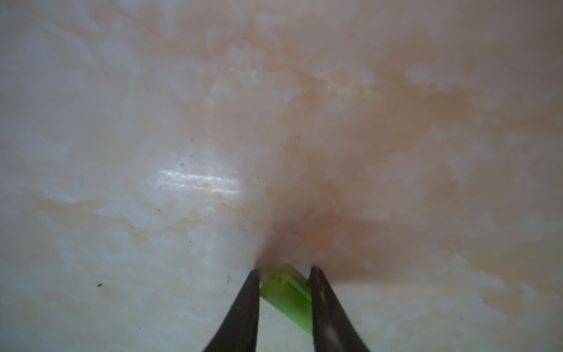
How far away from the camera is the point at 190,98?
0.066 m

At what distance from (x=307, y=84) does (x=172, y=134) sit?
5.1cm

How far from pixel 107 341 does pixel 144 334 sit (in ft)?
0.094

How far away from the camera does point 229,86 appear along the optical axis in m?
0.064

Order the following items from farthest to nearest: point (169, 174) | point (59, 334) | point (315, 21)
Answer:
1. point (59, 334)
2. point (169, 174)
3. point (315, 21)

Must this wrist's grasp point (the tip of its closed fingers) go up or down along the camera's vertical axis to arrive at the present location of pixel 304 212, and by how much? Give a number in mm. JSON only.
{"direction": "up", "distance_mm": 33}

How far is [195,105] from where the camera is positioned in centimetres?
6.7

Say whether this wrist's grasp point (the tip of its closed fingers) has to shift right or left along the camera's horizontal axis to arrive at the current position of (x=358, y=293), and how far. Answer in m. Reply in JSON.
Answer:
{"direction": "right", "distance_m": 0.038}

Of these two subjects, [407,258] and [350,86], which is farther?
[407,258]

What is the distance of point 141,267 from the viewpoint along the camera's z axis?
0.325 feet

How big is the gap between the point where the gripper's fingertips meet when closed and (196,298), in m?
0.051

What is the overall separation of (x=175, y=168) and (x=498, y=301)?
16.1 centimetres

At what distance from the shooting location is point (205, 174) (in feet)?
0.253

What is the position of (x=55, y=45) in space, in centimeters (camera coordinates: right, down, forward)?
(-7.2, -3.6, 6.2)

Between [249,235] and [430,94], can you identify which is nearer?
[430,94]

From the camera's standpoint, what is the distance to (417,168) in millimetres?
72

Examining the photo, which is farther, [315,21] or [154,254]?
[154,254]

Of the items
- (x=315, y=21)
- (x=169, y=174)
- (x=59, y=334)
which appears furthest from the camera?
(x=59, y=334)

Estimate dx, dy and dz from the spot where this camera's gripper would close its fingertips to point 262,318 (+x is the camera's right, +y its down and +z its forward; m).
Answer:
(-0.011, 0.029, 0.016)

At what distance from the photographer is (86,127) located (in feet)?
0.236

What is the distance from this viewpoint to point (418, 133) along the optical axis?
67 millimetres

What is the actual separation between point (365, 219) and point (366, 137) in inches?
1.30

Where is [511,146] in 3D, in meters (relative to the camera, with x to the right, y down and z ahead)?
(0.077, -0.007, 0.067)

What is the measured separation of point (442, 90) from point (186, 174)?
9.3 centimetres

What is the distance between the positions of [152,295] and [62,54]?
0.109 m

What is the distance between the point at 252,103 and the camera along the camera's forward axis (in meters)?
0.066

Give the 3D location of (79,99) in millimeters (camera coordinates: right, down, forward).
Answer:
(-71, -22, 68)
